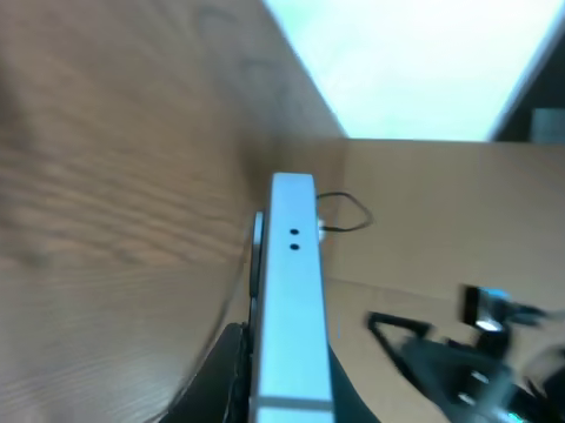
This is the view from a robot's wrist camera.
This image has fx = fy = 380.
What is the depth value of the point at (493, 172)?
The estimated depth of the point at (493, 172) from the camera is 98.5 centimetres.

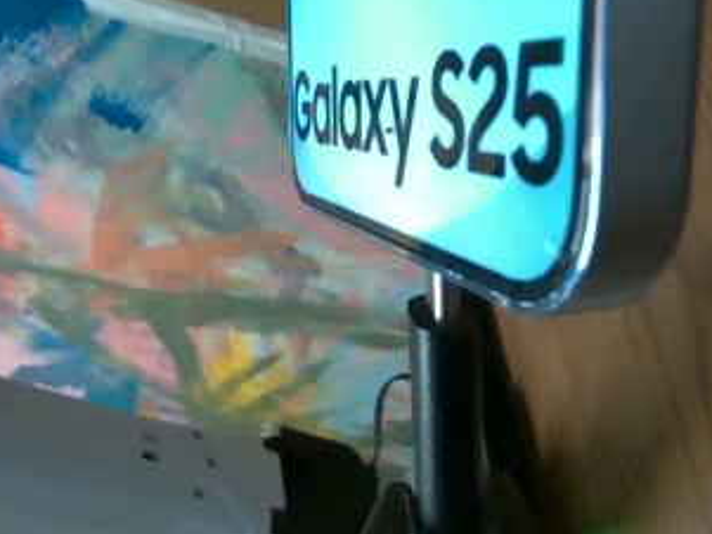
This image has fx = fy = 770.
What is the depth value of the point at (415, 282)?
The estimated depth of the point at (415, 282) from the camera is 114.2 centimetres.

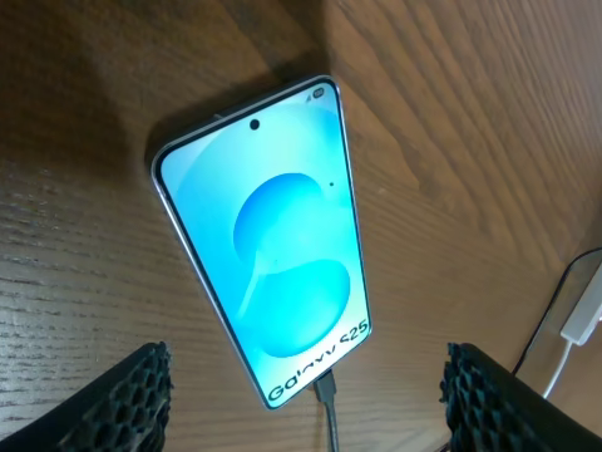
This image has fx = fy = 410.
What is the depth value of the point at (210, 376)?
The estimated depth of the point at (210, 376) from the camera is 17.2 centimetres.

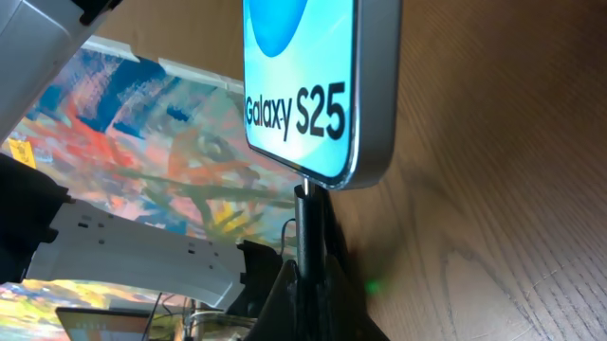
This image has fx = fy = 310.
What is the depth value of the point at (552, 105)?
The estimated depth of the point at (552, 105) from the camera is 24.0 centimetres.

